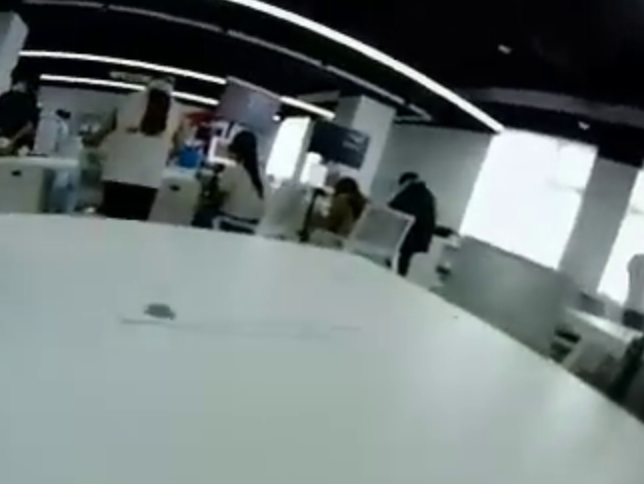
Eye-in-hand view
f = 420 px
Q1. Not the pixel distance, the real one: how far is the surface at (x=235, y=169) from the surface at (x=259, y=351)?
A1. approx. 2.499 metres

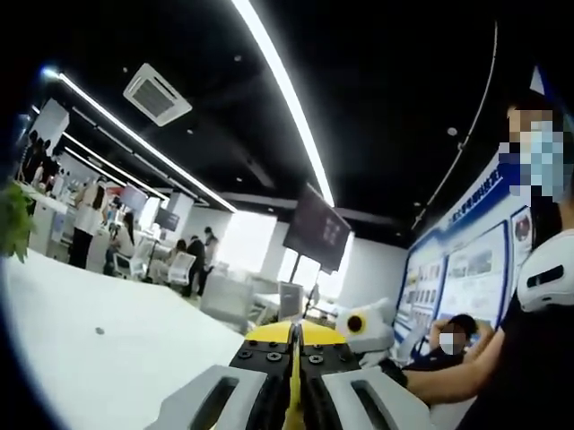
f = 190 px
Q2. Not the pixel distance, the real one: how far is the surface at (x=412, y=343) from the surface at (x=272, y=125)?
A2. approx. 3.086 metres

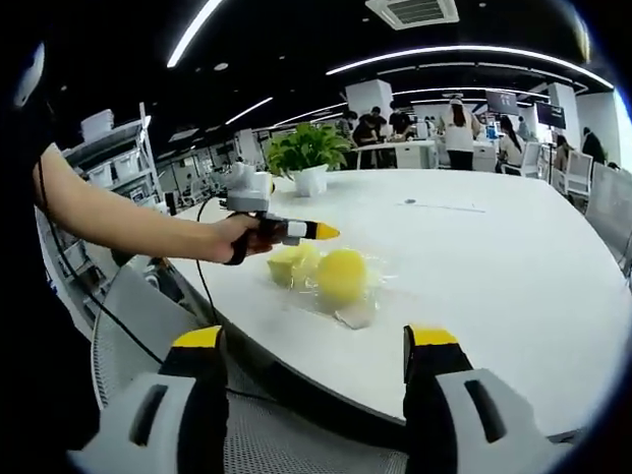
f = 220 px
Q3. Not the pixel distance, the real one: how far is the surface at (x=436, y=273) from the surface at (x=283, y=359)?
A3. approx. 0.277 metres

